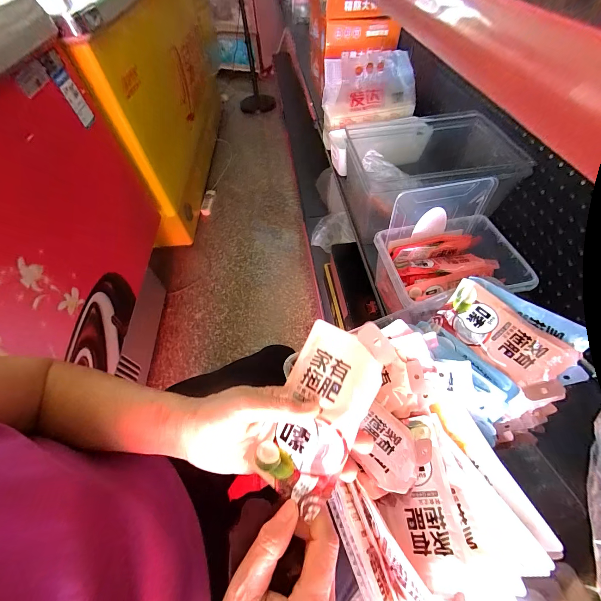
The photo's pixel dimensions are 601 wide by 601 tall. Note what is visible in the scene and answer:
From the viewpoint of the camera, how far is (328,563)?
0.182 meters

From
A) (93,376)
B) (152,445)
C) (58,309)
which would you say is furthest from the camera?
(58,309)

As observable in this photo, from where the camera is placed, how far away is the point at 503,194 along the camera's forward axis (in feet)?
1.875

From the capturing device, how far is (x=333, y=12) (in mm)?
1109

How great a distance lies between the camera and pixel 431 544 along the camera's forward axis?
25.1 centimetres

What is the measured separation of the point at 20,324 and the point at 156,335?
638mm

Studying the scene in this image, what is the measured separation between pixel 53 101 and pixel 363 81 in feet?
2.655

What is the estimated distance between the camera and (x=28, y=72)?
591 mm

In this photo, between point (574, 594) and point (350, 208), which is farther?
point (350, 208)

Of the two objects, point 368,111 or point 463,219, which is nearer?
point 463,219

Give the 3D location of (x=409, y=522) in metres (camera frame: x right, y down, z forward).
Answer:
(0.104, 0.212, 0.265)

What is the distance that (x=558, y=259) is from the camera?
1.630 feet

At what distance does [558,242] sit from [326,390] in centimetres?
54.3

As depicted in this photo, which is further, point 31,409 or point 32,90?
point 32,90

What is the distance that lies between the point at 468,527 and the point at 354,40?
139.2 cm

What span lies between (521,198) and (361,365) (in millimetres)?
567

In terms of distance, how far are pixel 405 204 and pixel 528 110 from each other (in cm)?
44.3

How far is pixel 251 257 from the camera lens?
1.329m

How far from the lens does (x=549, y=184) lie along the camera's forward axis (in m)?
0.490

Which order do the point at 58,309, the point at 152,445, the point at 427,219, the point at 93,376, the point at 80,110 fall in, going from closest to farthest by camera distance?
the point at 152,445 < the point at 93,376 < the point at 427,219 < the point at 58,309 < the point at 80,110

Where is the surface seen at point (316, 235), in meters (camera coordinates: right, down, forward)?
(0.062, -0.248, 1.063)

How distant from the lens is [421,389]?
30.9cm

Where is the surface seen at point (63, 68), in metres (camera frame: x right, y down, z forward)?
(-0.589, -0.576, 0.688)
